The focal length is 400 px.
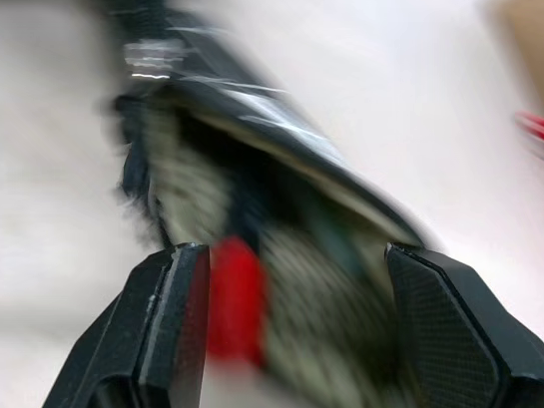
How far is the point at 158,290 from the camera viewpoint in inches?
2.78

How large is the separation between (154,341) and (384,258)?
74 mm

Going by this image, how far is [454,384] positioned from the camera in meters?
0.07

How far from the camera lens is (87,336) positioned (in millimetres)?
63

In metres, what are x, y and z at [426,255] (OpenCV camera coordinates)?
(0.034, 0.011, 0.088)

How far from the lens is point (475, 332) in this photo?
66mm

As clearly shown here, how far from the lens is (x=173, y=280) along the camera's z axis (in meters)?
0.07

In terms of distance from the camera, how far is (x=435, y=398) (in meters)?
0.08

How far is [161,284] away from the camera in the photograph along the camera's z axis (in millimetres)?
72

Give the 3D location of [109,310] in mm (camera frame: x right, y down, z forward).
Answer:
(-28, 18, 66)

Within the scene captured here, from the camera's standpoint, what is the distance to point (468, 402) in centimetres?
6.6

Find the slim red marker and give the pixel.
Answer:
(235, 299)
